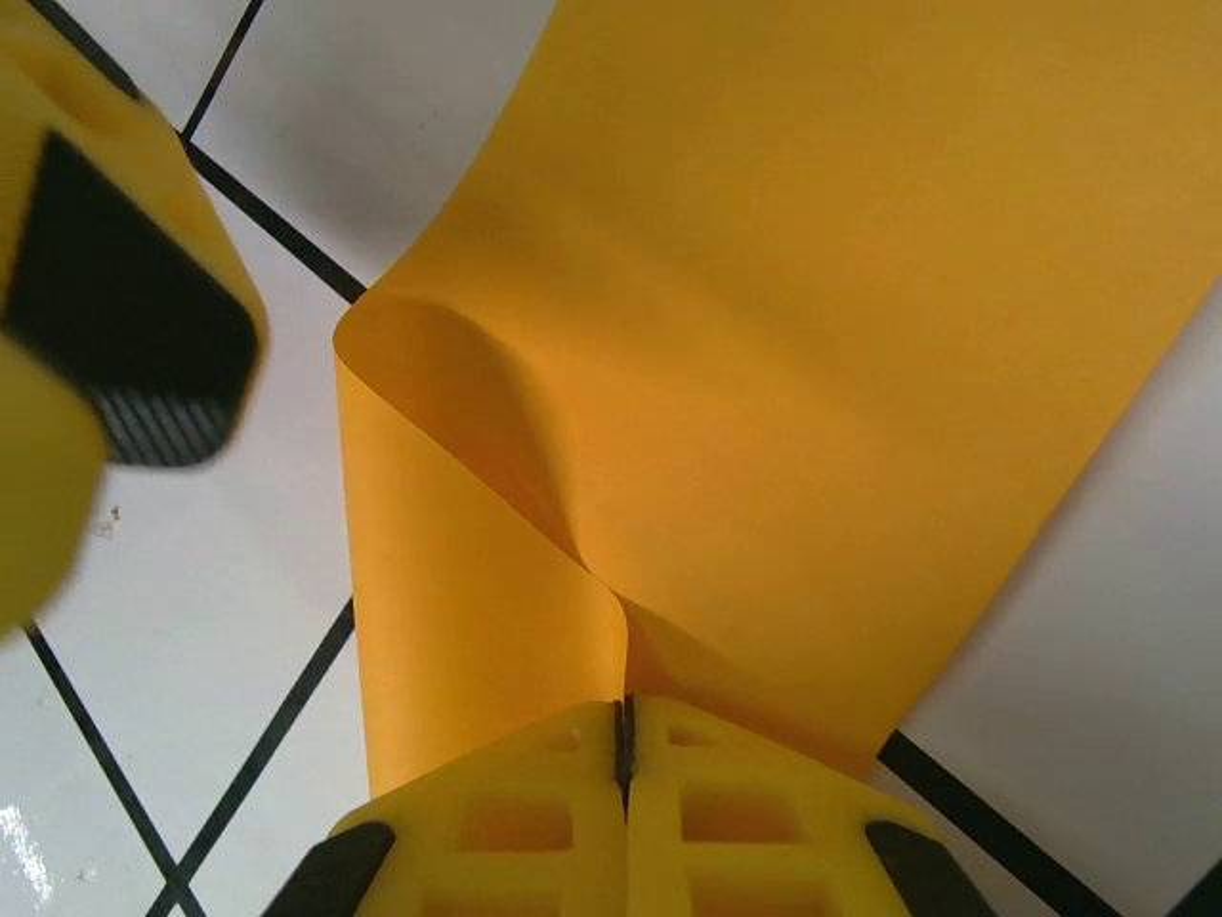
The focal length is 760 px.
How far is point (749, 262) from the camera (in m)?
0.10
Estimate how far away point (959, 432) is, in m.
0.08
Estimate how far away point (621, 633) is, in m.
0.10
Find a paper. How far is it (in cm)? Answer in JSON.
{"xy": [787, 297], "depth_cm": 9.4}
